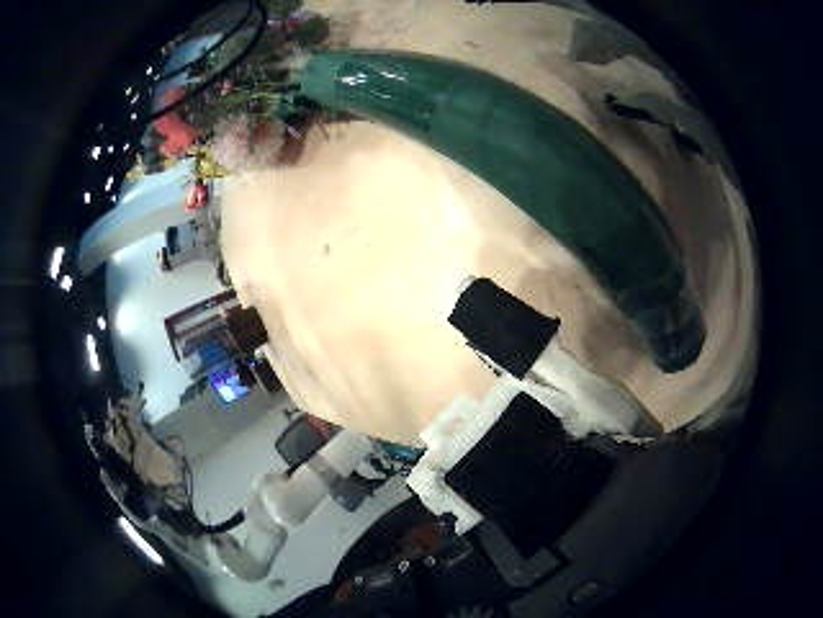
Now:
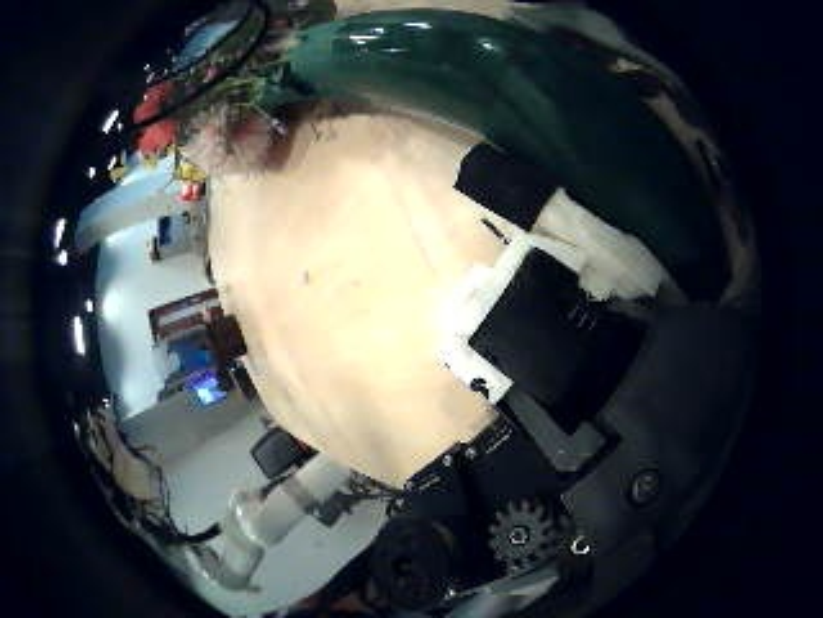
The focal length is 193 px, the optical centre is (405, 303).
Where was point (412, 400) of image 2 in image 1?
[421, 343]
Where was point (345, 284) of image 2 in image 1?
[362, 251]
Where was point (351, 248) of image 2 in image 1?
[364, 221]
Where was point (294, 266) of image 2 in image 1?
[316, 245]
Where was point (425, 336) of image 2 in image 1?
[426, 281]
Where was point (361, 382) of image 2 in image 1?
[378, 336]
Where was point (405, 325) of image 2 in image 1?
[410, 276]
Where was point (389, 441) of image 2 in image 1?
[405, 393]
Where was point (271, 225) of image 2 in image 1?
[291, 213]
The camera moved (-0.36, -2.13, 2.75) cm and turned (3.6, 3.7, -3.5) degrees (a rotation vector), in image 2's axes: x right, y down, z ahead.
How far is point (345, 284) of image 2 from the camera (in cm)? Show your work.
Same point in image 1: (362, 251)
Lens distortion: small
Without the rotation = (362, 251) rotated by (-3.6, -3.7, 3.5) degrees = (352, 260)
Shift in y = 260 - 284 = -24 px
Pixels from centre = 260 - 303 = -43 px
Depth = (focal length * move down - pixels from centre * move ahead) / shift = (193 * (-2.13) - (-43) * 2.75) / (-24) = (-411.09 - (-118.25)) / (-24) = -292.84 / (-24) = 12.2 cm
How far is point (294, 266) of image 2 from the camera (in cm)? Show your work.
Same point in image 1: (316, 245)
Lens distortion: too large to triangulate
Estimated depth: about 14.5 cm
